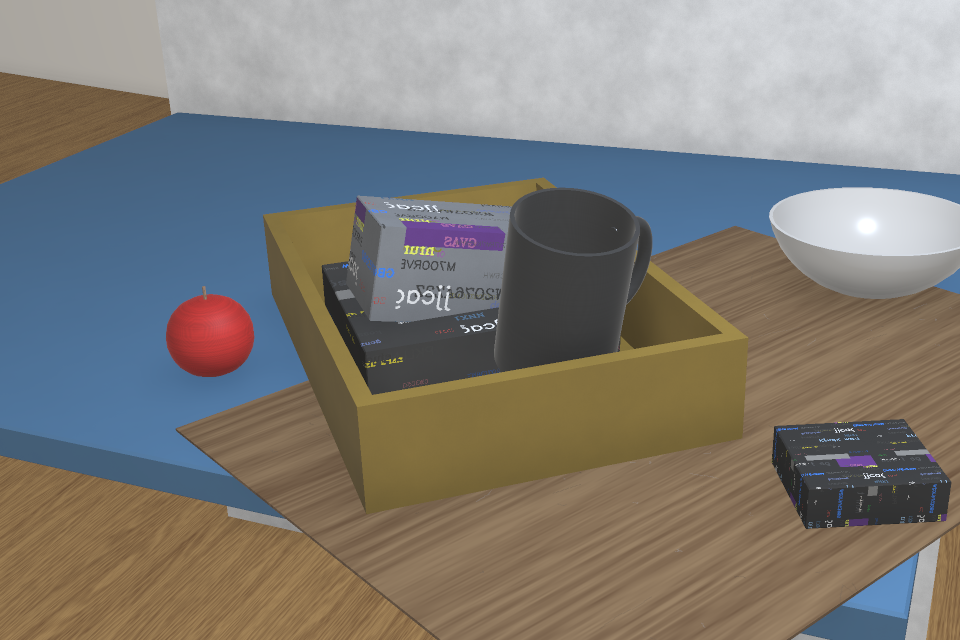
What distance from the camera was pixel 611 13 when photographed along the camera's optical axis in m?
1.417

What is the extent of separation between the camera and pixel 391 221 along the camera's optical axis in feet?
2.791

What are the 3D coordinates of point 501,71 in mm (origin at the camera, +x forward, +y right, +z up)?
(1500, 27, 308)

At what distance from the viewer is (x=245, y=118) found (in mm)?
1674

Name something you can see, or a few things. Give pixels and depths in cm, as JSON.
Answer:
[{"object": "box", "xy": [859, 474], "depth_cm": 71.8}]

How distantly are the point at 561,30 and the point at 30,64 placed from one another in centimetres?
432.1

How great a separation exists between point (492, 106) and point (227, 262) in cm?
49.0

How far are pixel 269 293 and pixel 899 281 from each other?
53.9cm

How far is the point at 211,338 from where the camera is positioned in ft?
2.961

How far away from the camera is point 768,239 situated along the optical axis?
116.3 centimetres

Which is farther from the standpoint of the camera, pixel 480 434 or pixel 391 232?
pixel 391 232

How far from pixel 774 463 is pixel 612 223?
0.187 meters

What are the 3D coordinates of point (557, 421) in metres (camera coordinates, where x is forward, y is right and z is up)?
(0.767, 0.049, -0.064)

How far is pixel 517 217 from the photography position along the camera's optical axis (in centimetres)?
78.4

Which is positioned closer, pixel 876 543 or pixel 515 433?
pixel 876 543

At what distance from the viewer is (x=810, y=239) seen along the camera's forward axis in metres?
1.100

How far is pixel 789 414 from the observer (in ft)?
2.777

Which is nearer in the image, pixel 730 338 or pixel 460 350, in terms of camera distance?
pixel 730 338
